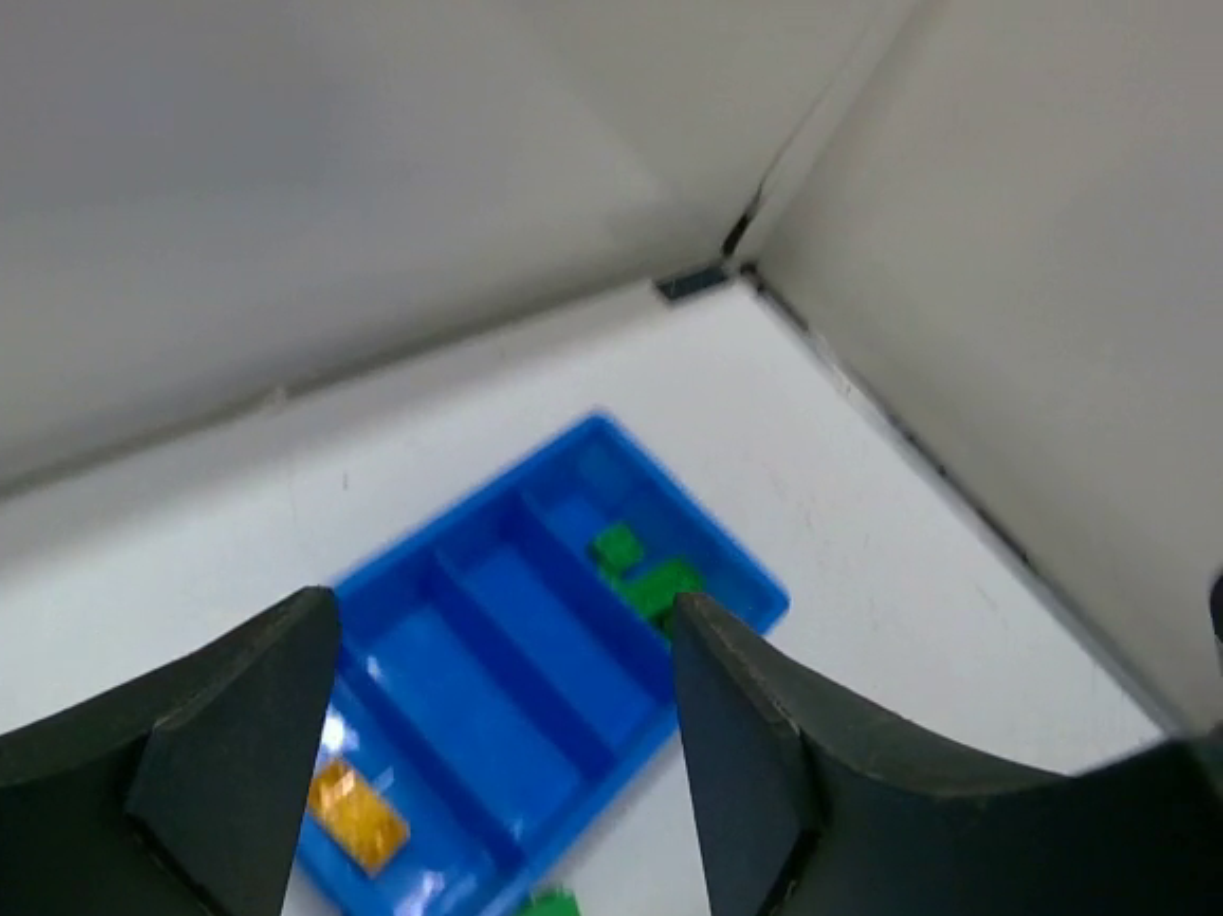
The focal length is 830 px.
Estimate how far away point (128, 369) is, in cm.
52.7
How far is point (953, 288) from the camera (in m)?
0.83
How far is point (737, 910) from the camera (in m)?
0.10
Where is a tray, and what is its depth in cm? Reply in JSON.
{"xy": [500, 699], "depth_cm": 56.2}
